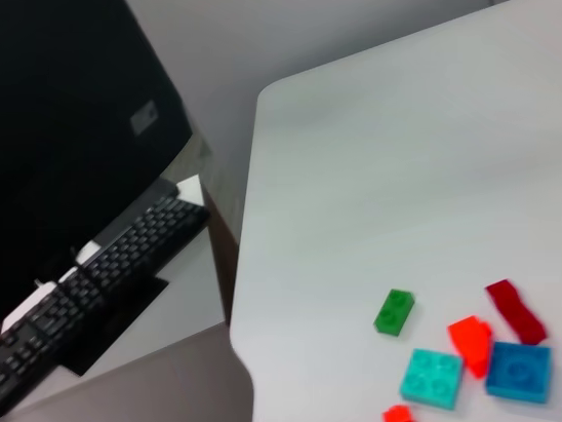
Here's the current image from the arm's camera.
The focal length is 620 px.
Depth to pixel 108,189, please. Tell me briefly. Looks like 34.1 in.
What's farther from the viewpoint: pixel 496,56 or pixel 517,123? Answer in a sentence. Pixel 496,56 is the more distant one.
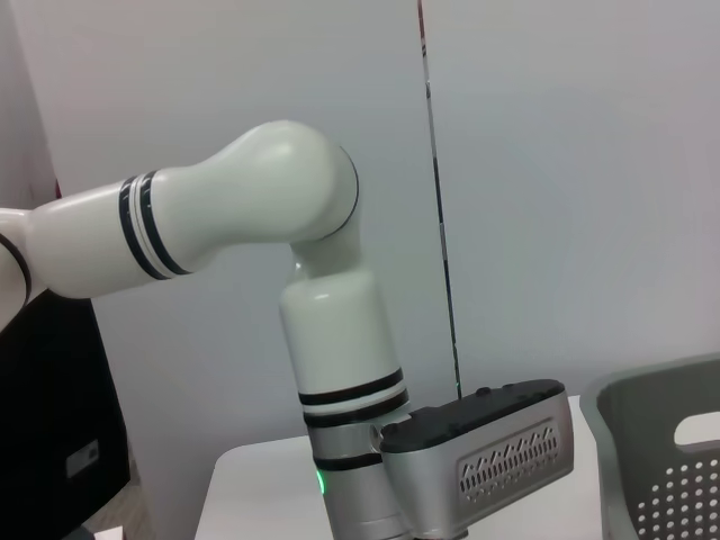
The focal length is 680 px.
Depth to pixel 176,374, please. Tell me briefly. Looks like 31.0 in.
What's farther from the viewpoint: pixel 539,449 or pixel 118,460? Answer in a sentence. Pixel 118,460 is the more distant one.
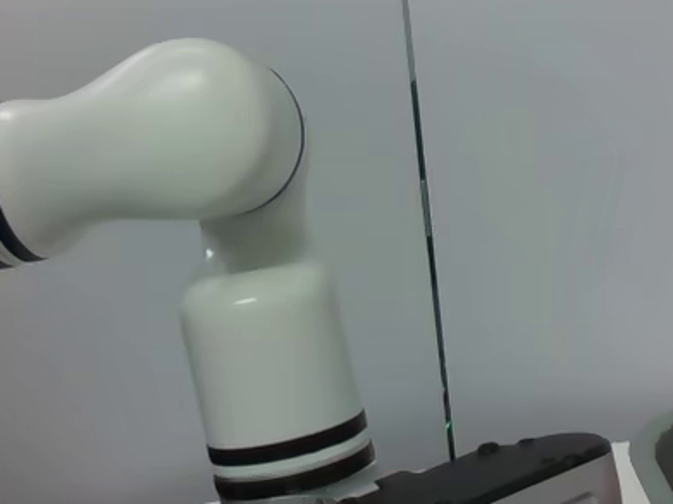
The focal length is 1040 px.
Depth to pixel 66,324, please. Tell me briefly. Looks like 30.2 in.
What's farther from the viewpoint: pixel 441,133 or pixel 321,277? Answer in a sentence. Pixel 441,133 is the more distant one.
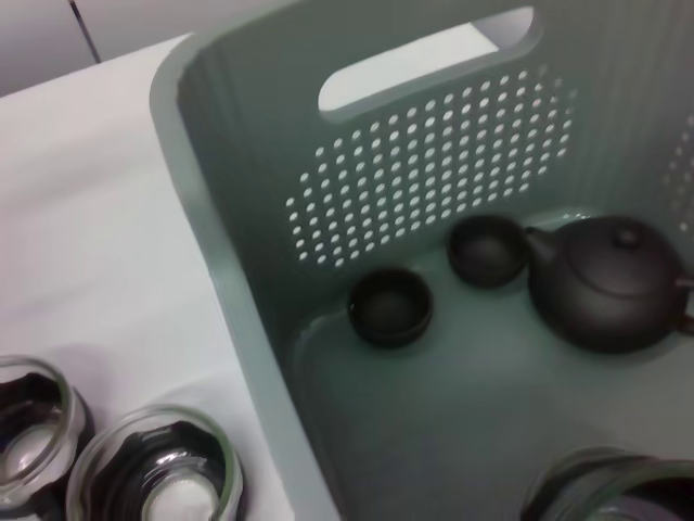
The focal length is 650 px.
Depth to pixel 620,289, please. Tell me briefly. Looks like 13.7 in.
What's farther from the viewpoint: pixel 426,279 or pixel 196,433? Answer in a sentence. Pixel 426,279 is the more distant one.
